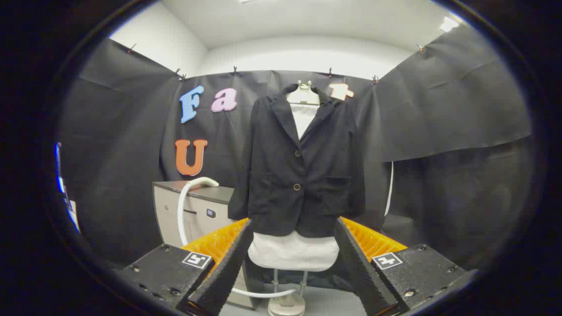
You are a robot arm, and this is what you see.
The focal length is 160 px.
measured depth of the grey cabinet at x=195, y=210: 55.5 cm
d(the surface at x=293, y=159, the surface at x=179, y=120): 110.6 cm
camera distance the surface at x=181, y=166 minus the dark jacket at x=299, y=167: 52.7 cm
closest between the surface at x=179, y=120 and the surface at x=256, y=254: the surface at x=256, y=254
the surface at x=300, y=116 / the grey cabinet at x=195, y=210 distance: 59.9 cm
the surface at x=300, y=116 camera distance: 58.3 cm
camera depth of the surface at x=281, y=237: 47.5 cm
